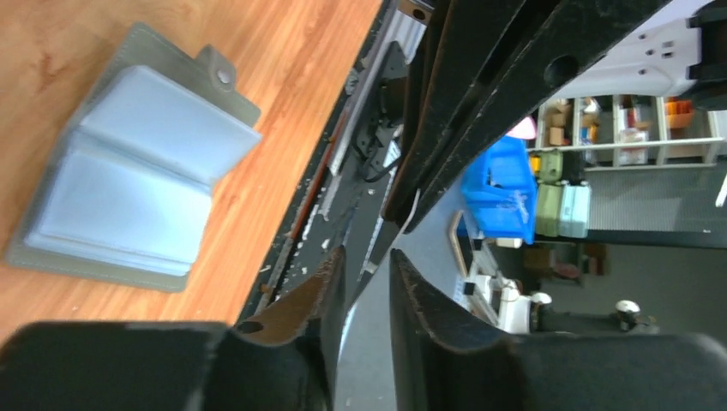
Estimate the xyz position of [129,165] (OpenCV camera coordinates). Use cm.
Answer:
(-15.4, -2.8, 23.5)

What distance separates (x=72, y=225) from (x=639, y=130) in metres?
5.049

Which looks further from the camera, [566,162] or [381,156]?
[566,162]

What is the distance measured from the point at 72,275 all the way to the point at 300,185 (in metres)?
0.209

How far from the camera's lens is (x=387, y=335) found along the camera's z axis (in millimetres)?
534

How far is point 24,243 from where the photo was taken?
198 millimetres

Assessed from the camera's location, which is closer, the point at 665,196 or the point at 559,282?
the point at 665,196

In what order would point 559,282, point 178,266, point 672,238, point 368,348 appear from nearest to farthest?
point 178,266 → point 368,348 → point 672,238 → point 559,282

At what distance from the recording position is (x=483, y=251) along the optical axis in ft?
2.915

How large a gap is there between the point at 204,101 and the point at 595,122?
16.121ft

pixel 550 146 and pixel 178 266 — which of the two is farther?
pixel 550 146

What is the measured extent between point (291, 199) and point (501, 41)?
295mm

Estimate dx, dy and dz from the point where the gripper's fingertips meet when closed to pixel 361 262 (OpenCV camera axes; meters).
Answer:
(-0.010, 0.051, 0.329)

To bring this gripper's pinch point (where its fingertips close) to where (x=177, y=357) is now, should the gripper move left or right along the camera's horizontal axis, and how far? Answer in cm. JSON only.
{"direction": "left", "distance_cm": 1.6}

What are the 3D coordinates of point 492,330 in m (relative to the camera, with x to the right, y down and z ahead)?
(0.023, 0.023, 0.070)

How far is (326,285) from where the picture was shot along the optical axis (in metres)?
0.102

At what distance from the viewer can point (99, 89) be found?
0.701 feet

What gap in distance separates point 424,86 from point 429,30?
0.85 inches

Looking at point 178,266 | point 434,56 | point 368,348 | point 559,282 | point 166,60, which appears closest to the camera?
point 434,56

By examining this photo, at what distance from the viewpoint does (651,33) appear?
35.3cm

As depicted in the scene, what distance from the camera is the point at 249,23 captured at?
33.1 cm

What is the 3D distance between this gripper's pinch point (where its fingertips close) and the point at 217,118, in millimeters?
158

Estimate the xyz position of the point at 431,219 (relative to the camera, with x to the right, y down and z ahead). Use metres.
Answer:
(0.110, 0.019, 0.669)

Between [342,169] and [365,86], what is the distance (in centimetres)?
12.1

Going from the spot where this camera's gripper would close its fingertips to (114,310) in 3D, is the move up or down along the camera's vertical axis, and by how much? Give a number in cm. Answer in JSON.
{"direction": "down", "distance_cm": 4.9}

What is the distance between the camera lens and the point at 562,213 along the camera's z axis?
3.963 meters

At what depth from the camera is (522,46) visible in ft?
0.348
